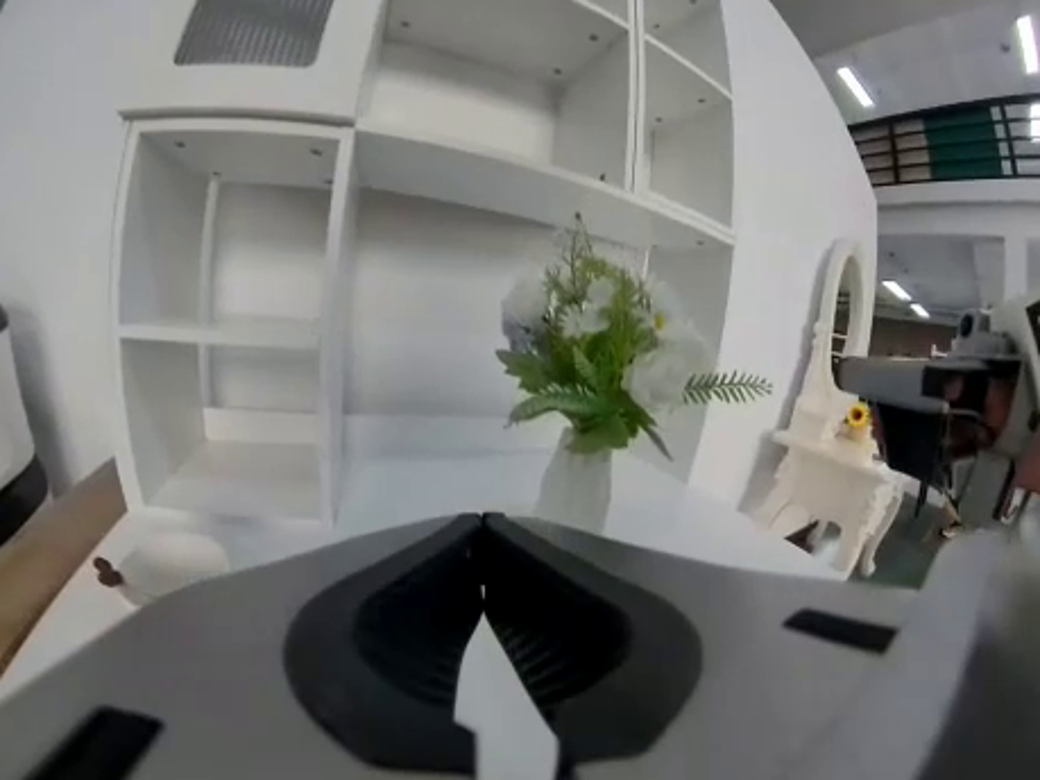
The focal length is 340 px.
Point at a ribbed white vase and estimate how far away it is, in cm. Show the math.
Position in the image: (574, 497)
Endpoints: (544, 471), (610, 488)
Size in the image = sqrt((610 - 544)**2 + (488 - 471)**2) = 68 px
Actual size ~ 6.0 cm
Depth = focal length * actual size / size in the image = 340 * 6.0 / 68 = 30.0 cm
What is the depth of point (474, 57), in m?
0.558
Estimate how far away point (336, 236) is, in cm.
34.8
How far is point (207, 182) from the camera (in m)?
0.454
